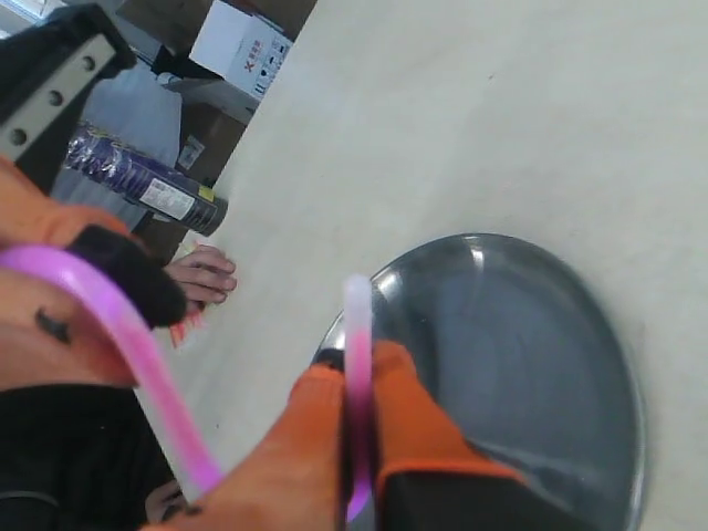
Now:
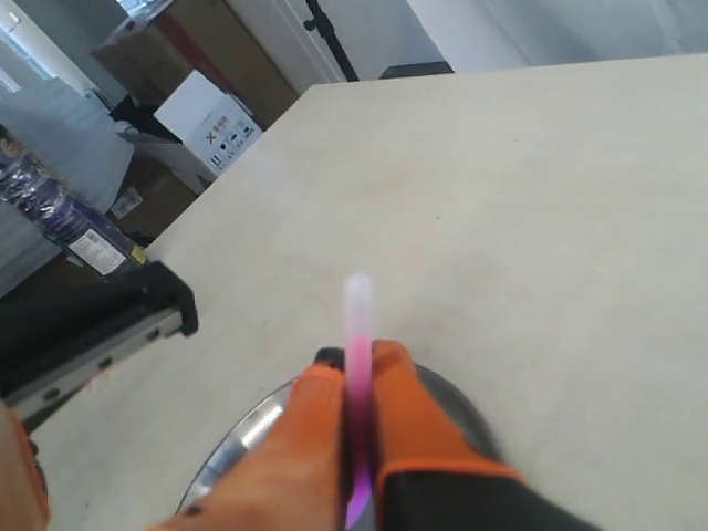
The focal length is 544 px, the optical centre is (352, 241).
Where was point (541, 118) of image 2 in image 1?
out of view
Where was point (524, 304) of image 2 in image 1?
[606, 144]
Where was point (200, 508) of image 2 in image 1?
on the gripper
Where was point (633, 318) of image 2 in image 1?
out of view
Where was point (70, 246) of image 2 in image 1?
[141, 199]
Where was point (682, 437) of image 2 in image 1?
out of view
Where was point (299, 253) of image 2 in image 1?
[355, 155]
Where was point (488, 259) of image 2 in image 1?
[556, 106]
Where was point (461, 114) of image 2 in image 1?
out of view
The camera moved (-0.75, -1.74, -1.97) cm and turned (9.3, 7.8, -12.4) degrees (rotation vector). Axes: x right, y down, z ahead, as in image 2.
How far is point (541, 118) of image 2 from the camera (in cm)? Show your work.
Same point in image 1: out of view, so can't triangulate
Estimated depth ≈ 53.4 cm
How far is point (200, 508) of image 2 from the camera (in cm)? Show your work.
Same point in image 1: it moves with the camera, so can't triangulate
Estimated depth ≈ 6.3 cm
